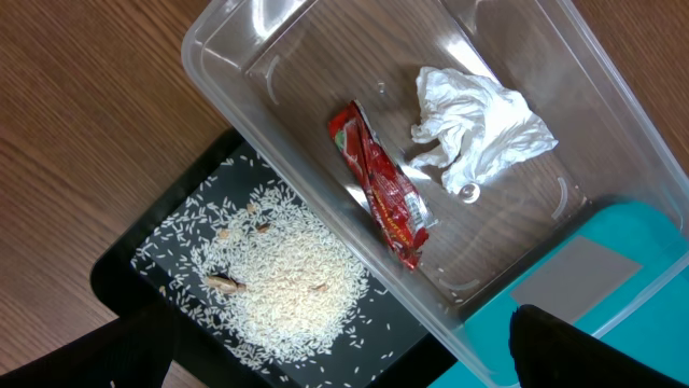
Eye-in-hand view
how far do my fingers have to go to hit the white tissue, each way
right by 3.9 inches / up by 0.3 inches / forward by 6.8 inches

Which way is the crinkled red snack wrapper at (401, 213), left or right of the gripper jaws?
right

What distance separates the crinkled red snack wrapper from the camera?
around 11.4 inches

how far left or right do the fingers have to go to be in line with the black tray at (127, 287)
left by 7.4 inches

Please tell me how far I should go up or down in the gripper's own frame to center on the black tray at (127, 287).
down by 5.1 inches

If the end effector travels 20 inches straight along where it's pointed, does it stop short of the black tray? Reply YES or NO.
NO

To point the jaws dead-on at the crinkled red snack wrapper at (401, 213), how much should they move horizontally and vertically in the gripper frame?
right by 1.8 inches / down by 2.7 inches

